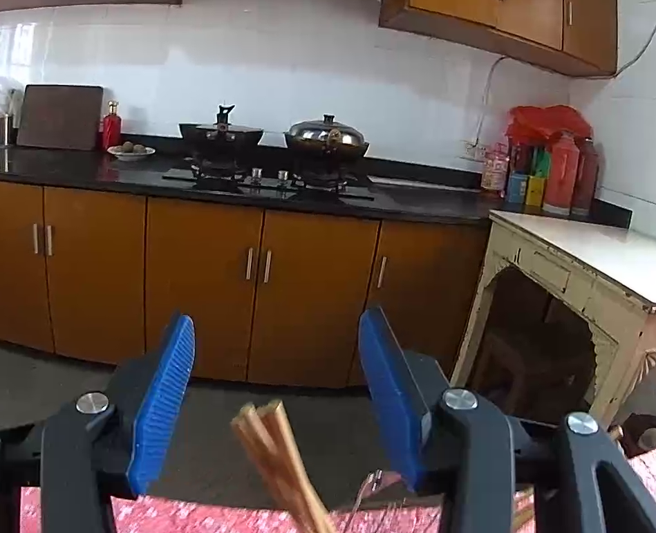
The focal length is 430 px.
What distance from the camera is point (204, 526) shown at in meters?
0.368

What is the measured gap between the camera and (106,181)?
1.217 m

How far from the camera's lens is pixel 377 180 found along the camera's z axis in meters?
1.857

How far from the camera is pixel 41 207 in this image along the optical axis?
1.179 m

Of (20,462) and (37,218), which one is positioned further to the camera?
(37,218)

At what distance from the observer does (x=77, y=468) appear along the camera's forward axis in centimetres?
6.4

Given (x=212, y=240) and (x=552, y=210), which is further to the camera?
(x=552, y=210)

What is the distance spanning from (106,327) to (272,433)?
54.77 inches

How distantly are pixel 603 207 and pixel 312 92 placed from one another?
1446mm

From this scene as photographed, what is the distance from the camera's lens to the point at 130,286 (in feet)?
4.356

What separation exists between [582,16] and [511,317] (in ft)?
4.418

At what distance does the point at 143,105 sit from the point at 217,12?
52.4 centimetres

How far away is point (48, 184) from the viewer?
1159 millimetres

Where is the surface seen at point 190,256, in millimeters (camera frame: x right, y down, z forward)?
(-439, -29, 1320)

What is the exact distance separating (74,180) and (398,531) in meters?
1.309

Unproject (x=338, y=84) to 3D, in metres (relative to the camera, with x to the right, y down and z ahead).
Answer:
(0.057, -0.780, 1.730)

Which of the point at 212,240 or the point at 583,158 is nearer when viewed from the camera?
the point at 212,240

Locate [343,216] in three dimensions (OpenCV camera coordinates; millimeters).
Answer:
(49, -159, 1346)

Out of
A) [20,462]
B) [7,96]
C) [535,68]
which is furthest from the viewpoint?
[535,68]

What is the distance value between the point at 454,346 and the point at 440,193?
2.075 feet

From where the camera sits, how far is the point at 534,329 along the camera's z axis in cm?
135.2

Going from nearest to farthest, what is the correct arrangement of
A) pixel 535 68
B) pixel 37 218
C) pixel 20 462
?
pixel 20 462 → pixel 37 218 → pixel 535 68

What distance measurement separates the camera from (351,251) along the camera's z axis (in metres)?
1.394
